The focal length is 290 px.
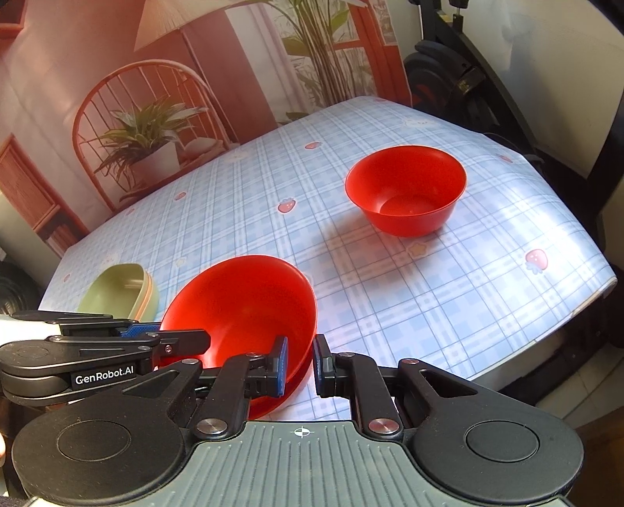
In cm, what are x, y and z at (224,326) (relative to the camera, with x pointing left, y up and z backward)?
(5.5, -3.9, -20.2)

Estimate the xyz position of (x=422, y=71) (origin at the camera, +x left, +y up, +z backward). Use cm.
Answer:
(-37.1, 61.7, -68.2)

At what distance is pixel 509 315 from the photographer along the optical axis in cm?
18.9

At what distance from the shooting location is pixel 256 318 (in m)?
0.202

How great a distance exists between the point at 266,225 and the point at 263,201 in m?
0.058

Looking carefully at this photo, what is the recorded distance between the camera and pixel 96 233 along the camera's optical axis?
632 mm

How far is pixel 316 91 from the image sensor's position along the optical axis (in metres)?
0.657

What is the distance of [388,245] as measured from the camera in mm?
277

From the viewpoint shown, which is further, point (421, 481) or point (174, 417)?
point (174, 417)

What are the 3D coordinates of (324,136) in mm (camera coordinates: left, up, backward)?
(-41, 243, -479)

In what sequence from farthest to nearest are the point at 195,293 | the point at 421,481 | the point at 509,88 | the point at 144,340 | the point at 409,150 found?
the point at 509,88 > the point at 409,150 > the point at 195,293 > the point at 144,340 > the point at 421,481

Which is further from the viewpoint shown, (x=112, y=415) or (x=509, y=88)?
(x=509, y=88)

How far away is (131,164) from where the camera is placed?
662 mm

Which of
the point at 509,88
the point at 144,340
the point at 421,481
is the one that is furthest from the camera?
the point at 509,88

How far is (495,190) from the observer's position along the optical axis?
0.271 metres

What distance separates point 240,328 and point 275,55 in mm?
679

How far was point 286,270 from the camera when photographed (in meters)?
0.183

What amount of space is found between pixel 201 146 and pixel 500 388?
79.6 cm

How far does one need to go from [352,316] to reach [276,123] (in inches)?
25.38

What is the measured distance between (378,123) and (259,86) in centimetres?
35.6

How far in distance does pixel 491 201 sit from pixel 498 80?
49.7 cm

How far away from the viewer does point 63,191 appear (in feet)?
2.062

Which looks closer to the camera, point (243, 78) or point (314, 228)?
point (314, 228)
